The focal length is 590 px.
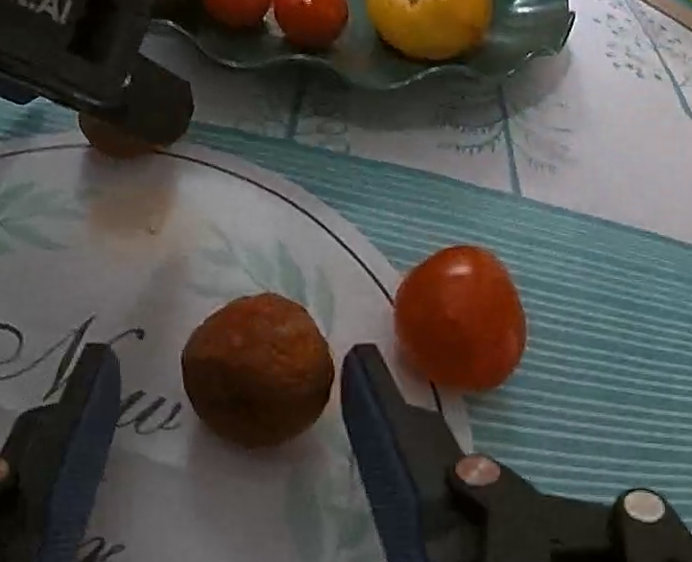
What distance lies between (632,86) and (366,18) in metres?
0.14

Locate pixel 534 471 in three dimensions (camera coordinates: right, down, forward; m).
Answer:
(0.050, 0.050, 0.142)

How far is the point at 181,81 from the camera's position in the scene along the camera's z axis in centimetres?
14.4

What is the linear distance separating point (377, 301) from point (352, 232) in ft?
0.08

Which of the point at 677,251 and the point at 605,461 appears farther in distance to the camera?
the point at 677,251

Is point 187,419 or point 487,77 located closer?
point 187,419

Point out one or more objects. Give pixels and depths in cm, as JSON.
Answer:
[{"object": "loose tomato", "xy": [461, 316], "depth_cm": 13.4}, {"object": "dark green wavy plate", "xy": [534, 23], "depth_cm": 23.3}]

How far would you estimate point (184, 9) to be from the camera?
19.9cm

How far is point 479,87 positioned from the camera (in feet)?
0.75

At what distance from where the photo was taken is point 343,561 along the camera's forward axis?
12.1cm

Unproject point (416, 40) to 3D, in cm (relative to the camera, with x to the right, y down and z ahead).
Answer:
(2.8, -8.7, 20.3)

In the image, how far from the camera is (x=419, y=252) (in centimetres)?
17.4

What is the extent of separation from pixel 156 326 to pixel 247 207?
0.05 m

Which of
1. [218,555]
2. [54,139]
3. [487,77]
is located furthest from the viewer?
[487,77]

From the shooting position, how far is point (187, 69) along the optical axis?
0.20 metres

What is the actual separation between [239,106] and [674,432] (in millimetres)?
179

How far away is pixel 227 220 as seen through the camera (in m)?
0.17

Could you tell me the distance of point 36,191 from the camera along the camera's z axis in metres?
0.16
